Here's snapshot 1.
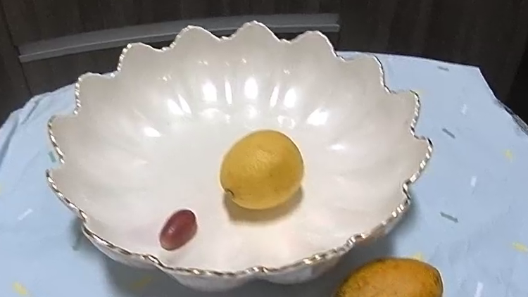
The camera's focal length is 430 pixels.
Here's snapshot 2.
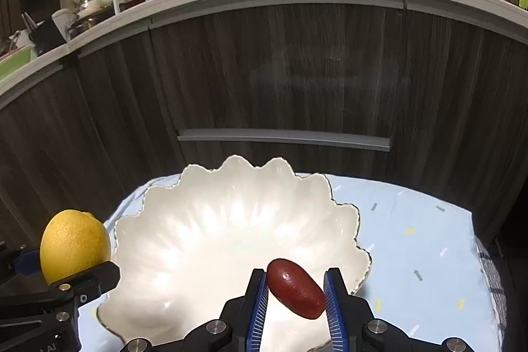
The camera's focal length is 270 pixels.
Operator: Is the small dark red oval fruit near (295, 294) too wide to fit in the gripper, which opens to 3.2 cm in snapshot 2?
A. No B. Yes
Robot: A
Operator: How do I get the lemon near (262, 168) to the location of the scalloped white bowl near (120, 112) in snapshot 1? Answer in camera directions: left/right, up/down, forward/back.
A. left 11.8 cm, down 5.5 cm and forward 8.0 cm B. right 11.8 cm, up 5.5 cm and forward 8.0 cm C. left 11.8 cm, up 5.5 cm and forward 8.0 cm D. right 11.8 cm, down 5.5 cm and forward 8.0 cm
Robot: C
